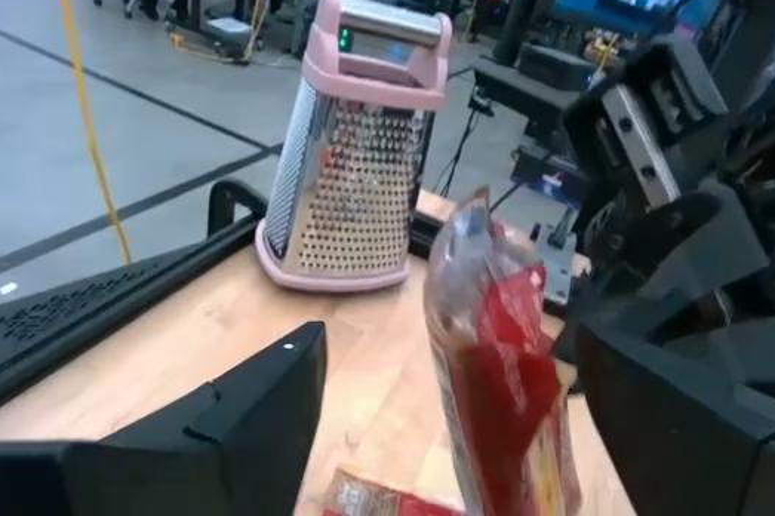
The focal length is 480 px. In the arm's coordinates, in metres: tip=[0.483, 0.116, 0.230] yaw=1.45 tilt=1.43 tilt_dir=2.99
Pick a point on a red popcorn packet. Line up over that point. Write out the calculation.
Red popcorn packet: at (506, 381)
Going straight down, the gripper lands at: (449, 337)
Gap right in the picture ~ 0.011 m
Gap up in the picture ~ -0.014 m
Picture right, in the arm's axes = (cos(yaw), sin(yaw)) = (cos(1.45), sin(1.45)) = (0.121, 0.993)
Picture up, in the arm's axes = (-sin(yaw), cos(yaw)) = (-0.993, 0.121)
Move = gap right * picture right + gap up * picture up = 0.011 * (0.121, 0.993) + (-0.014) * (-0.993, 0.121) = (0.015, 0.009) m
Target = tip + move = (0.483, 0.116) + (0.015, 0.009) = (0.498, 0.125) m
Length of the move = sqrt(0.015**2 + 0.009**2) = 0.017 m
Already lined up (within 0.02 m)? 0.017 < 0.02, so yes
